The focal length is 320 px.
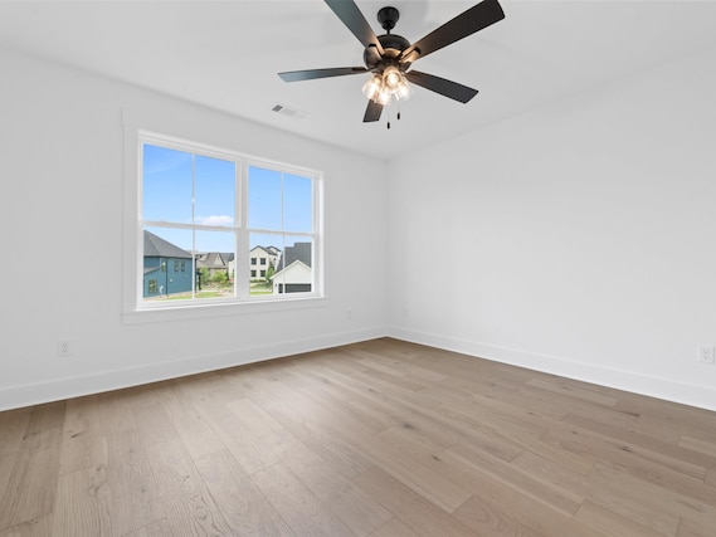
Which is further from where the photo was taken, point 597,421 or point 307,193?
point 307,193

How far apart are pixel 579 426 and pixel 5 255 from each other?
432 cm

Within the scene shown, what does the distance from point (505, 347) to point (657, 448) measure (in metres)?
1.73

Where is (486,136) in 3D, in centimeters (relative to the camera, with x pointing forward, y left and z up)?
(377, -153, 156)

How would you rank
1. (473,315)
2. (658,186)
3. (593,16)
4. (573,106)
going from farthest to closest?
(473,315)
(573,106)
(658,186)
(593,16)

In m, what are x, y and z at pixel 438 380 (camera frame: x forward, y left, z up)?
(3.04, -0.77, -1.06)

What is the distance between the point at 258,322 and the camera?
12.3 feet

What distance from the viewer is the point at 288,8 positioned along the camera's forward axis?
6.86 feet

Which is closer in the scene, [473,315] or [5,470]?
[5,470]

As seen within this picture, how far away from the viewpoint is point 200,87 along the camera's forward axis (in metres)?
3.01

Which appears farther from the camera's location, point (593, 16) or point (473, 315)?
point (473, 315)

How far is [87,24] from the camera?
2286 millimetres

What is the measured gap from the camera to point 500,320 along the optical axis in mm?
3633

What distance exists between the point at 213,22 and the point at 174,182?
5.42 feet

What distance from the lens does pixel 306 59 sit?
2.59 meters

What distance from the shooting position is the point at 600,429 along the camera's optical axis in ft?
6.86

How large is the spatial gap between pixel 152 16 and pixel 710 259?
434cm

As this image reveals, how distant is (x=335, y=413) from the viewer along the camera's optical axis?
2403 millimetres

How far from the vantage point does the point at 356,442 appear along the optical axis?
6.56 feet

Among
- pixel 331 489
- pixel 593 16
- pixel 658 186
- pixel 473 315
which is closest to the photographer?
pixel 331 489

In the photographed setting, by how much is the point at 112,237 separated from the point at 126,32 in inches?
62.9

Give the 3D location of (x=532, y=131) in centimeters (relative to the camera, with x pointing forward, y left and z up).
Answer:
(336, -186, 145)

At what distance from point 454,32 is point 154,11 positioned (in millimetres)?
1927
